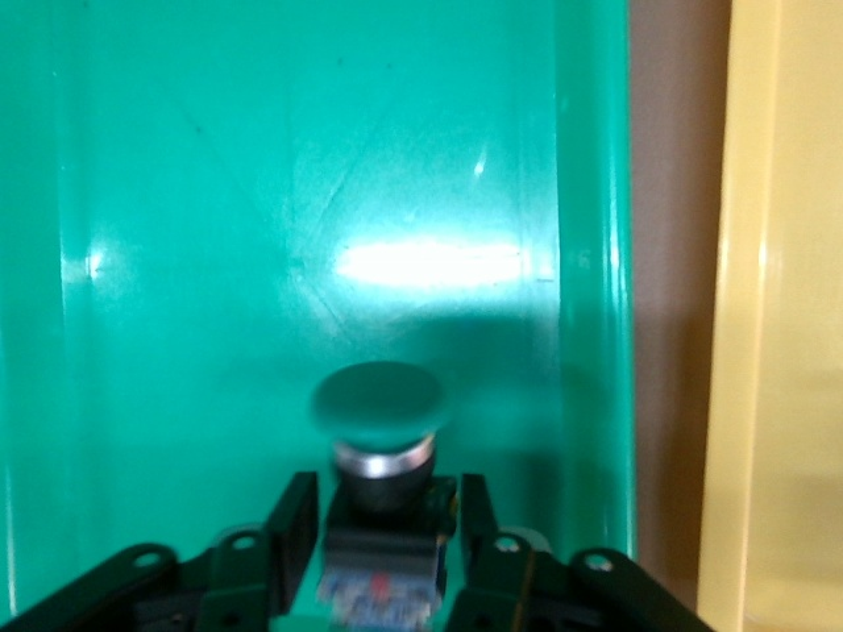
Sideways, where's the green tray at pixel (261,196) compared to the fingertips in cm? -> left: 5.6
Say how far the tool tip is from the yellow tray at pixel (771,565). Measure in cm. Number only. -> 14.6
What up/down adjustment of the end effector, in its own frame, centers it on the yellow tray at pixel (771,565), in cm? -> down: 3.6
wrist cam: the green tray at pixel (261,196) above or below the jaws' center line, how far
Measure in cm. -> up: 10.4
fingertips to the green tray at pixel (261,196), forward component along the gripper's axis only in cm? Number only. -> 5.7
